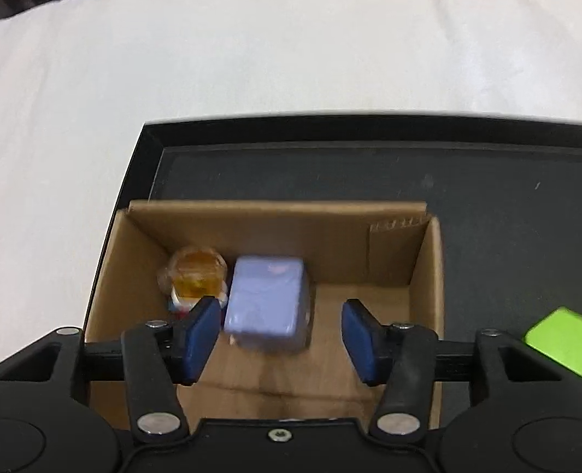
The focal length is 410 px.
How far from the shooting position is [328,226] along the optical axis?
190 millimetres

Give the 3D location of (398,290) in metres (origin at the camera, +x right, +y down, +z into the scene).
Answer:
(0.066, 0.034, 0.245)

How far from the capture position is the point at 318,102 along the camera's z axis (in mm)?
331

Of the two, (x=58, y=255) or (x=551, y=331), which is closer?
(x=551, y=331)

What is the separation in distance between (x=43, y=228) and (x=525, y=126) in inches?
16.50

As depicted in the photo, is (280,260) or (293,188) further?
(293,188)

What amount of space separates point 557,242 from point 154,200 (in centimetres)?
31.3

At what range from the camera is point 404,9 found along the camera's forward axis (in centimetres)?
35.8

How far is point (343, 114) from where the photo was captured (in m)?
0.282

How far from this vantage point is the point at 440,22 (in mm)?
344

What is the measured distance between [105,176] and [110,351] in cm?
28.9

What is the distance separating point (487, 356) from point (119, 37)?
0.496 m

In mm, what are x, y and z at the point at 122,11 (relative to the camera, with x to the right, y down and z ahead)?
(-220, -291, 440)

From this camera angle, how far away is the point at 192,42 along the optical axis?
387 mm

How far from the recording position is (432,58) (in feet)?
1.084

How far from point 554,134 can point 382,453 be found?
302 millimetres

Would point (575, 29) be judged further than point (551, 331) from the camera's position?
Yes

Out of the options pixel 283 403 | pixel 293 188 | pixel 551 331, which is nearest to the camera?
pixel 551 331

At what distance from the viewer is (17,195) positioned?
35.5 centimetres

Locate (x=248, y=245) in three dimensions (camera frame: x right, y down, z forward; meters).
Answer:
(-0.022, 0.005, 0.214)

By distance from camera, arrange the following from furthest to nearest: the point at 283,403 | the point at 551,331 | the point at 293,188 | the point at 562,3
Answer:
the point at 562,3
the point at 293,188
the point at 283,403
the point at 551,331

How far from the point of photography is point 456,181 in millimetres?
281

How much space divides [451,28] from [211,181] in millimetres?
274
